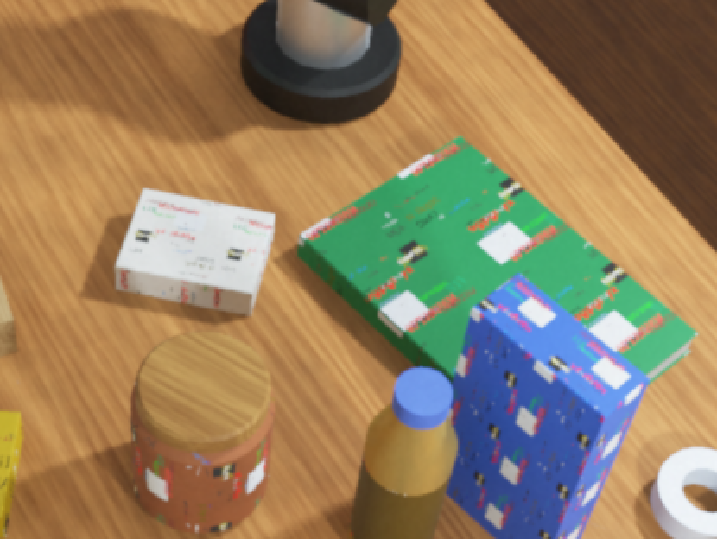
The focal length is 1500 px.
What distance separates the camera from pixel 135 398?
2.705 ft

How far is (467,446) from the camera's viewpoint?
86.4 cm

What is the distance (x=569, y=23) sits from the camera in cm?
242.3

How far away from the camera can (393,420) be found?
0.781 meters

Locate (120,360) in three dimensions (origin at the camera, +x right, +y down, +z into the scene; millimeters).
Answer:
(-152, 58, 952)

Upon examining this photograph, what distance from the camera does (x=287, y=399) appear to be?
945mm

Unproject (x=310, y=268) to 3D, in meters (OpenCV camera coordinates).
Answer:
(-0.033, -0.001, 1.014)

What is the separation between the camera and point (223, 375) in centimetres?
82.9

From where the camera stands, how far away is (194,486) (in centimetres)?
83.2

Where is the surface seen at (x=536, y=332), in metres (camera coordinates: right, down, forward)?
(0.092, 0.033, 0.779)

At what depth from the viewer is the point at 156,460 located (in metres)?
0.825

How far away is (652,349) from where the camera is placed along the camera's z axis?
97.2 cm

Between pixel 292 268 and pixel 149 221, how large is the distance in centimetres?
10.1
